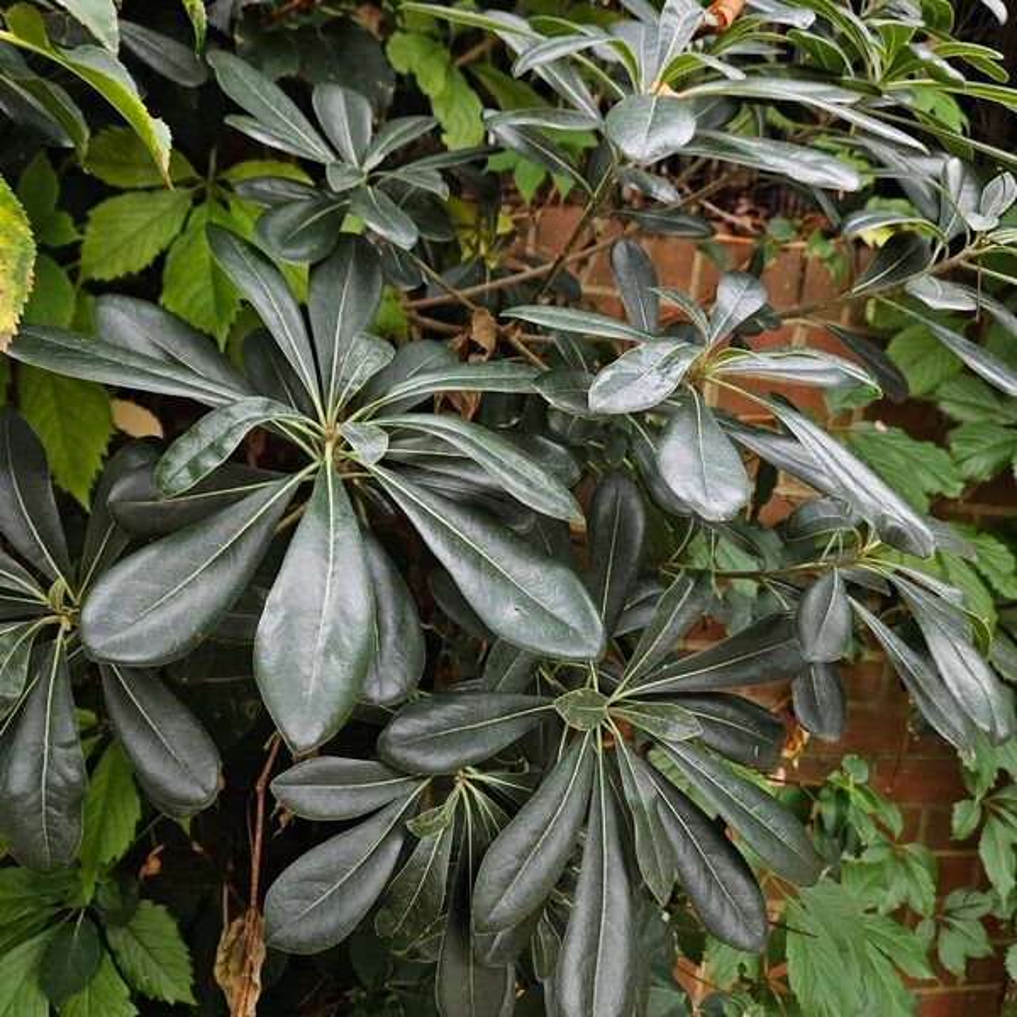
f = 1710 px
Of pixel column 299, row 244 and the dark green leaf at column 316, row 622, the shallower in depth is the dark green leaf at column 316, row 622.
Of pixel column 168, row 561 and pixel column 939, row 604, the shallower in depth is pixel column 168, row 561.
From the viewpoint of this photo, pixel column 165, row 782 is 1.035 m away.
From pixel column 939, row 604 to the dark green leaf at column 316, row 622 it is 0.437 m.
